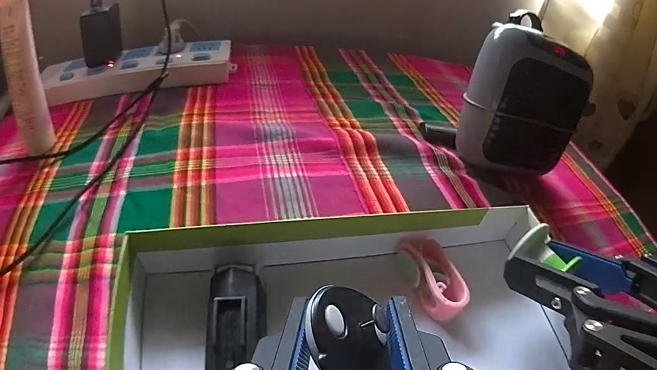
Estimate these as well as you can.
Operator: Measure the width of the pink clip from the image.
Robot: 26 millimetres
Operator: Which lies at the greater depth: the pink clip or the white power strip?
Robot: the white power strip
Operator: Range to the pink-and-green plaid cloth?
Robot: 272 millimetres
